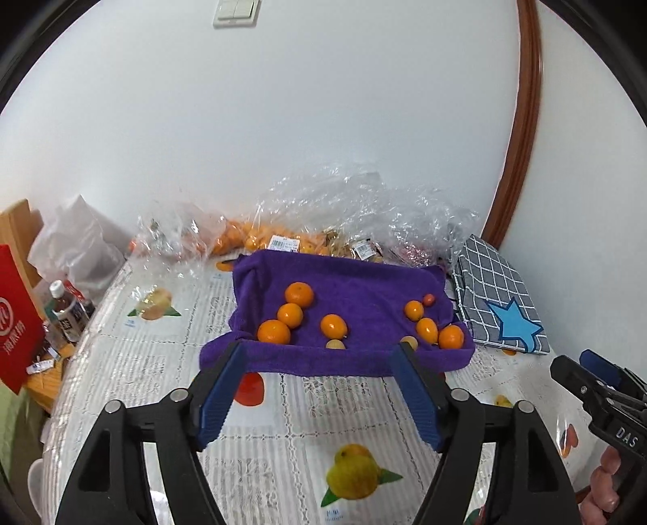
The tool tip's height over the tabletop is 15.1 centimetres.
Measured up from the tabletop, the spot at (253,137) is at 21.6 centimetres.
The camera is 25.4 centimetres above the tabletop.
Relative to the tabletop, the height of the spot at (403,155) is 22.9 centimetres.
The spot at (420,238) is 7.7 centimetres above the tabletop.
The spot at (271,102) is 29.7 centimetres above the tabletop.
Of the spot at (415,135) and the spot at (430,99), the spot at (415,135) is lower.
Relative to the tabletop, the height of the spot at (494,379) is 0.0 centimetres.
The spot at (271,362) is 1.6 centimetres above the tabletop.
